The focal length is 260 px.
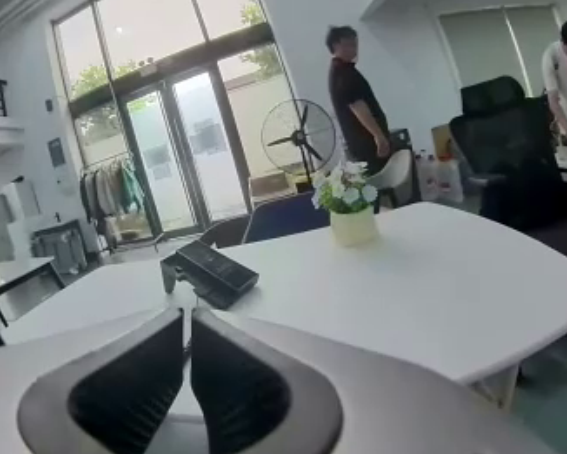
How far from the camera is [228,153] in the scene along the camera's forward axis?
3.55 meters

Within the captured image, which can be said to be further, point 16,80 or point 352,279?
point 16,80

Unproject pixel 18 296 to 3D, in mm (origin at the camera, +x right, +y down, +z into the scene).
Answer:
(-3485, 1175, 2426)

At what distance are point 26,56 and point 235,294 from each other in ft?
17.68

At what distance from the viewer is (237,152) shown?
139.63 inches

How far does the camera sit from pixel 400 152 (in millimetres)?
1701

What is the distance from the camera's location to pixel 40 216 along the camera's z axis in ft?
10.36

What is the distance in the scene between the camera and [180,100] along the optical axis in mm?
3282

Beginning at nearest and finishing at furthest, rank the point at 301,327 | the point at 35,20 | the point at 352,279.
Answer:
the point at 301,327 < the point at 352,279 < the point at 35,20

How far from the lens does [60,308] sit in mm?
561

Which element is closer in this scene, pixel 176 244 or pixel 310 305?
pixel 310 305

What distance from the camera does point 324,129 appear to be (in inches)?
106.99

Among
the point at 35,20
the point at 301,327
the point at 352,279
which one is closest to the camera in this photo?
the point at 301,327

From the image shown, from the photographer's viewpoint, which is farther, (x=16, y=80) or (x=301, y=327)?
(x=16, y=80)

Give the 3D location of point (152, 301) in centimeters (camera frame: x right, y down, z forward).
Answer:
(-29.3, 18.6, 56.2)

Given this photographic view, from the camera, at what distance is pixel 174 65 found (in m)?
3.07

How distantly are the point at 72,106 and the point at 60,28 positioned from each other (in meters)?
1.64

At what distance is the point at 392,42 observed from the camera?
3.06 metres

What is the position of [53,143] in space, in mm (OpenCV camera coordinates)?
(-3552, -1250, 2922)

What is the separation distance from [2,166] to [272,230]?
540.0cm

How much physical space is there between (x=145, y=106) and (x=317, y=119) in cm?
250.0

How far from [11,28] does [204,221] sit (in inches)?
204.88

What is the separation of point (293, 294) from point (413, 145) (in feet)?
11.86
